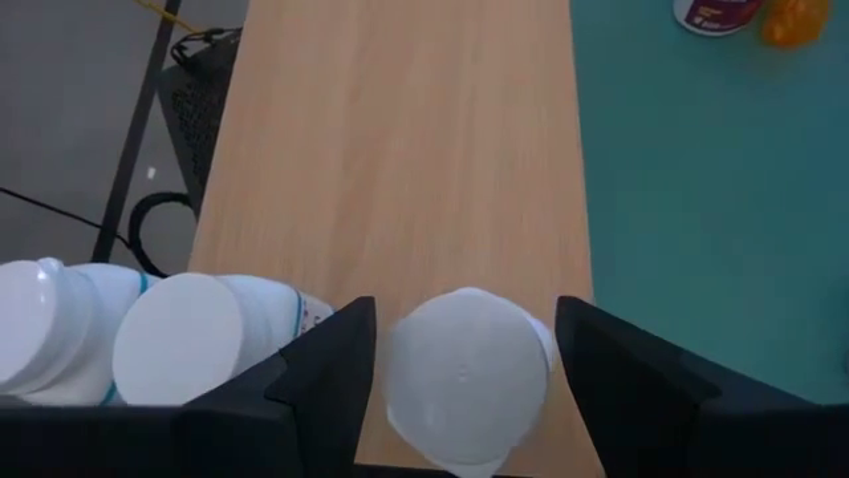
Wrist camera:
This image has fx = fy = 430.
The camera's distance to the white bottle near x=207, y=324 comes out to 4.4 inches.
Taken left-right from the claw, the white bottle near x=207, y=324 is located 2.7 inches to the left.
